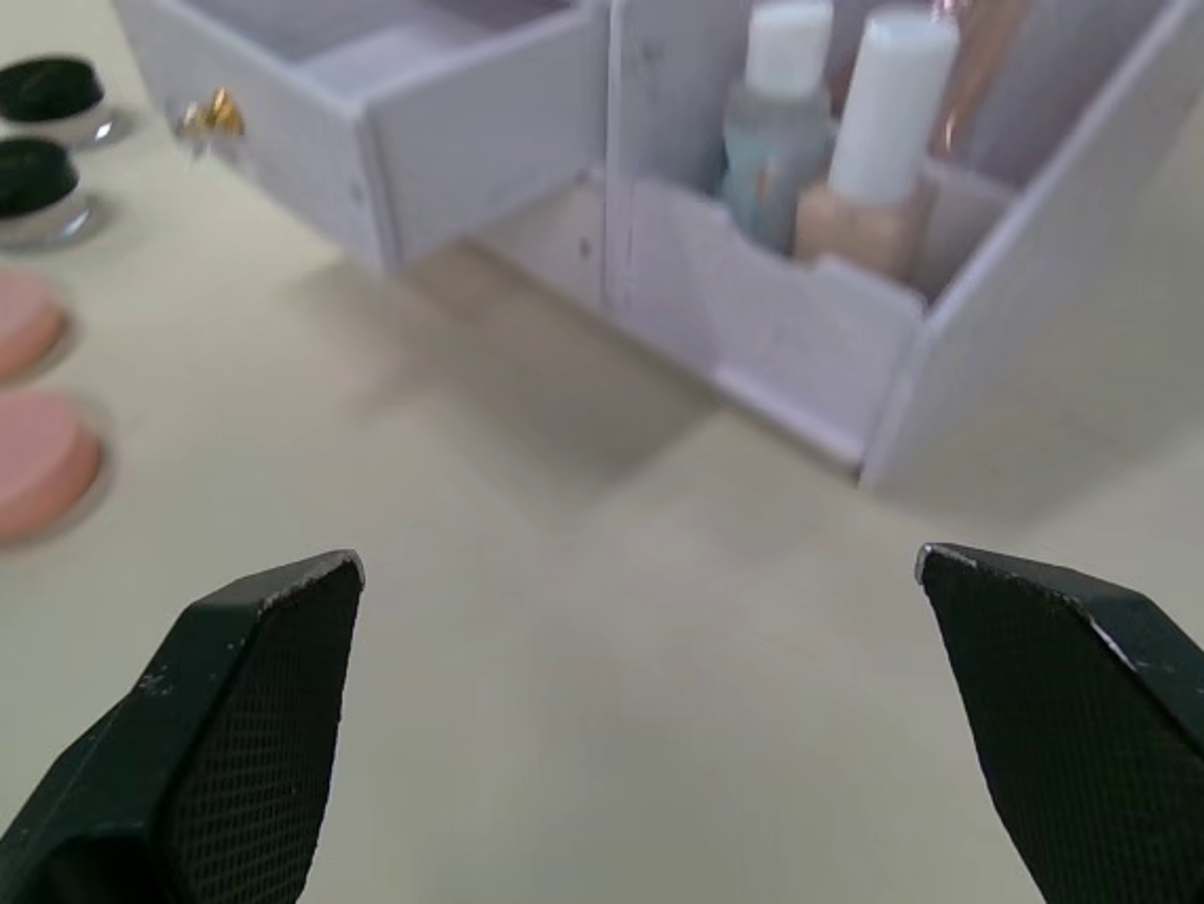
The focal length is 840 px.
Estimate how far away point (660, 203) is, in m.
0.27
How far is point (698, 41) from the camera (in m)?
0.25
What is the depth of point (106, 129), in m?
0.43
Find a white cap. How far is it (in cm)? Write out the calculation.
Location: (911, 43)
Opposite edges: (849, 95), (937, 119)
Apparent size = √((937 − 849)² + (119 − 95)²) = 91 px
True size ≈ 2.4 cm
Distance = focal length × true size / apparent size = 840 × 2.4 / 91 = 22.2 cm
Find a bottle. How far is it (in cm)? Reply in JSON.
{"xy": [778, 125], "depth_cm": 24.7}
